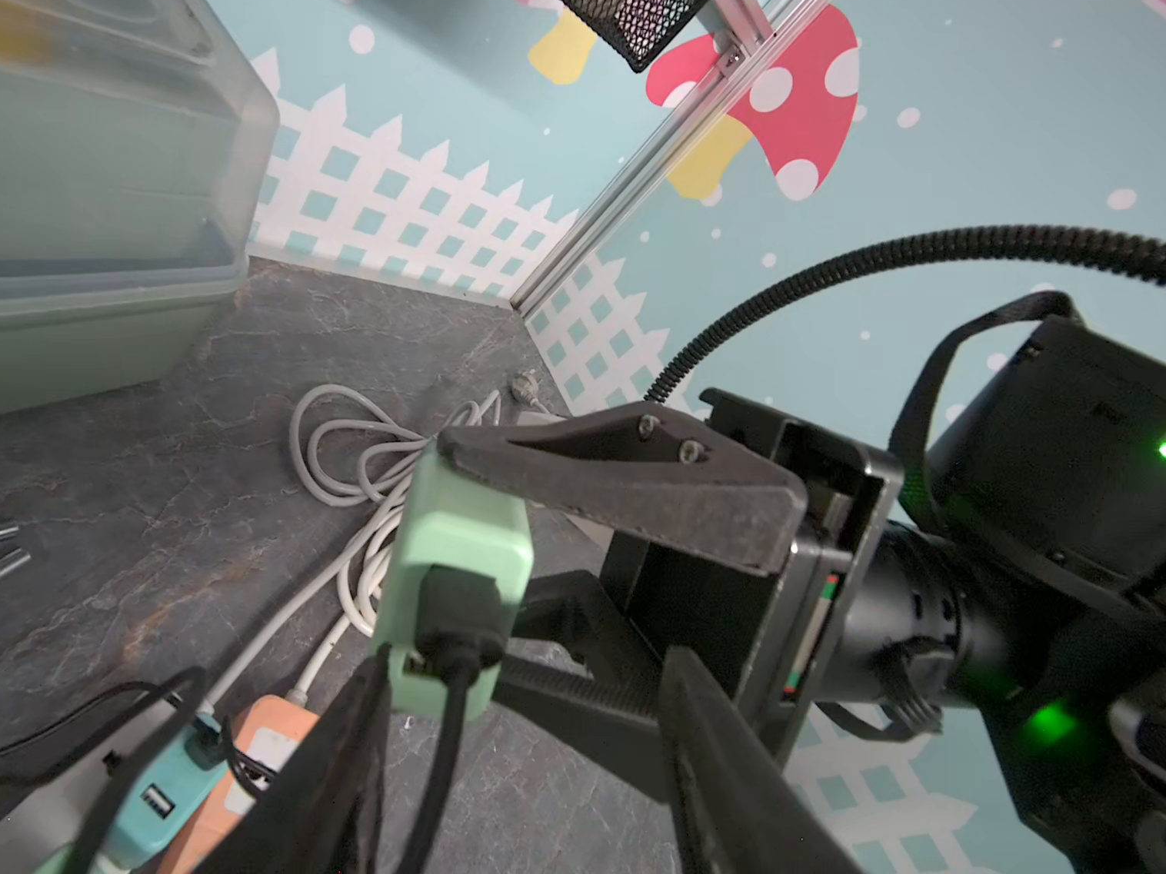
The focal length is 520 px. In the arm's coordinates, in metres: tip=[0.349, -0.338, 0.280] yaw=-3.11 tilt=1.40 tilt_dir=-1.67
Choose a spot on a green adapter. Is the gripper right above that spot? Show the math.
Green adapter: pixel (451, 542)
Going straight down, the gripper lands: below the picture
Offset right in the picture ≈ -0.021 m
Offset up in the picture ≈ 0.020 m
Picture right, in the arm's axes = (cos(yaw), sin(yaw)) = (cos(-3.11), sin(-3.11)) = (-1.000, -0.032)
Picture up, in the arm's axes = (-sin(yaw), cos(yaw)) = (0.032, -1.000)
Move = offset right × picture right + offset up × picture up = -0.021 × (-1.000, -0.032) + 0.020 × (0.032, -1.000) = (0.022, -0.019) m
New position = tip + move = (0.349, -0.338) + (0.022, -0.019) = (0.371, -0.357) m
Length of the move = √(0.022² + (-0.019)²) = 0.029 m
Lined up (within 0.02 m)? 0.029 ≥ 0.02, so no
